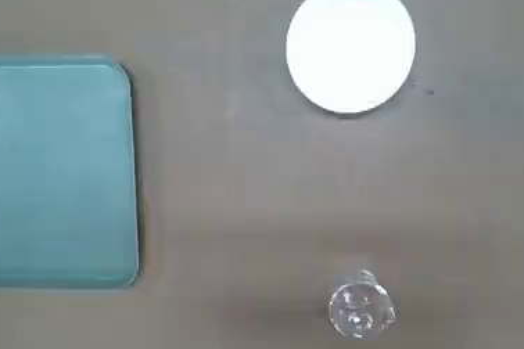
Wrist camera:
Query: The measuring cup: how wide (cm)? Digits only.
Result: 7.1
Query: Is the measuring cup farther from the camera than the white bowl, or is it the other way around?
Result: measuring cup
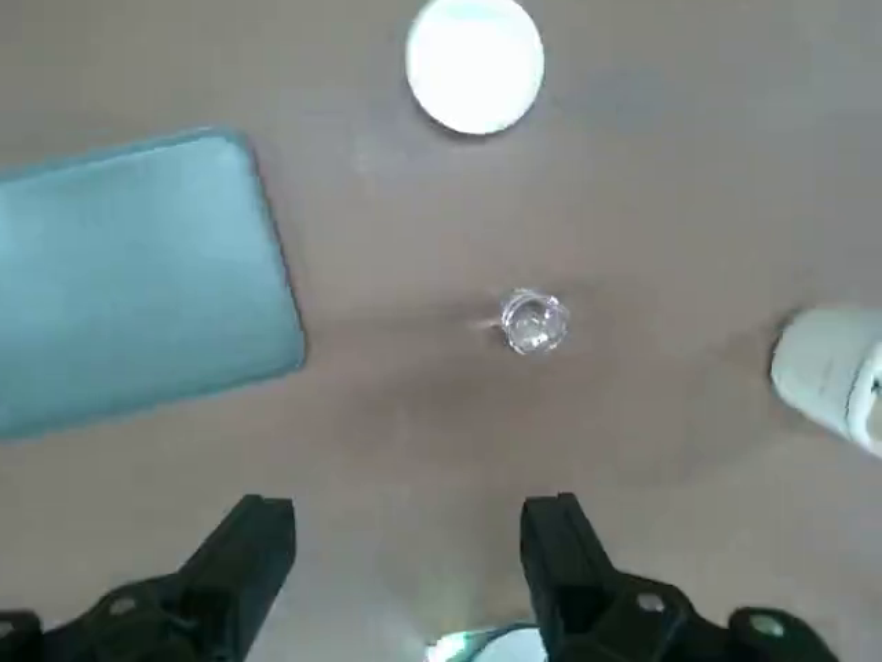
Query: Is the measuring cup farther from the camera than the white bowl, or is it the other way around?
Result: measuring cup
